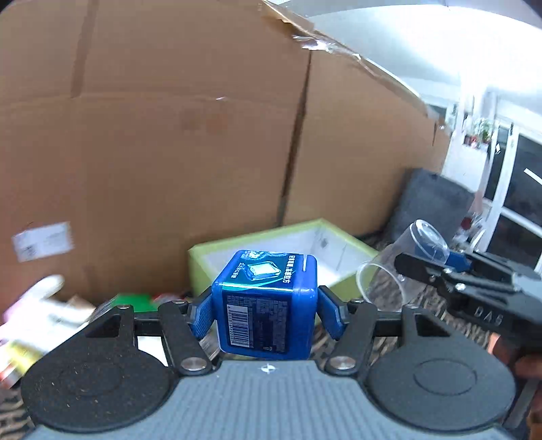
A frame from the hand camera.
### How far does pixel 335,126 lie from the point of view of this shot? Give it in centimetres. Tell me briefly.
In camera coordinates, pixel 335,126 has a depth of 43.1 centimetres.

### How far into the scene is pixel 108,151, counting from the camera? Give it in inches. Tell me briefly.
Along the camera's viewing axis, pixel 108,151 is 9.3 inches out.

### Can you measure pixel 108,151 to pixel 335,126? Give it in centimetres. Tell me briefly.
Going straight from pixel 108,151 to pixel 335,126 covers 38.0 centimetres.

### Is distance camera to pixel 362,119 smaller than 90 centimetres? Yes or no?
Yes

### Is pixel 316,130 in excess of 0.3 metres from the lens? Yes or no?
Yes

